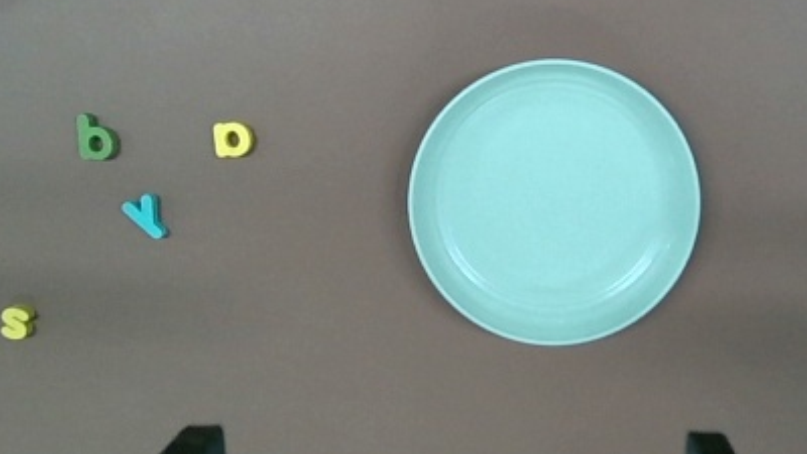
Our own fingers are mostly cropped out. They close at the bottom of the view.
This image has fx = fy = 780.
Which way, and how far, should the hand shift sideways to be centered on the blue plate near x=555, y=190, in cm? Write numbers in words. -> Right: four centimetres.
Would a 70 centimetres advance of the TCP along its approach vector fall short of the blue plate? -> Nope.
